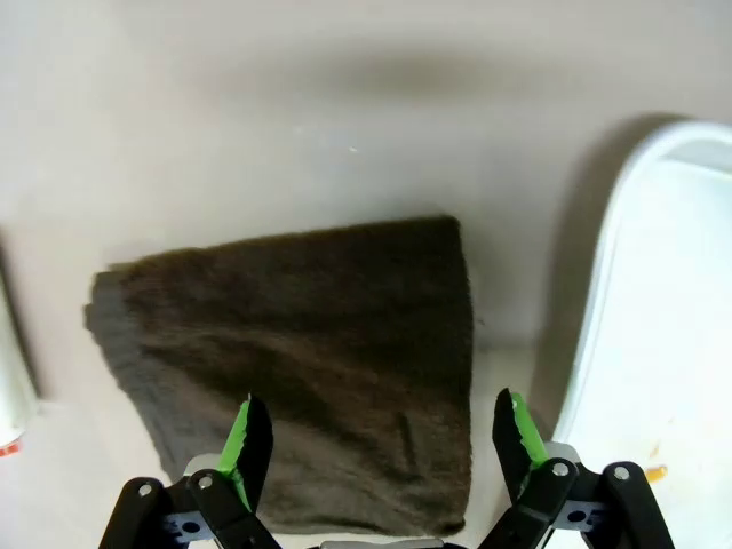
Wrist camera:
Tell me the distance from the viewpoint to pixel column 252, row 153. Looks like 147 mm.
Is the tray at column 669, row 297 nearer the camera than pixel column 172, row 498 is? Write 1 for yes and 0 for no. 0
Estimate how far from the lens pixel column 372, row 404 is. Somewhere near 165 mm.
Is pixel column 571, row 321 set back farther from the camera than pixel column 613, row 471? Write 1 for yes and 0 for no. 1
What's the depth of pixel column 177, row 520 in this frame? Roughly 85 mm from the viewpoint.
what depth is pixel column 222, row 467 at Close to 98 mm.
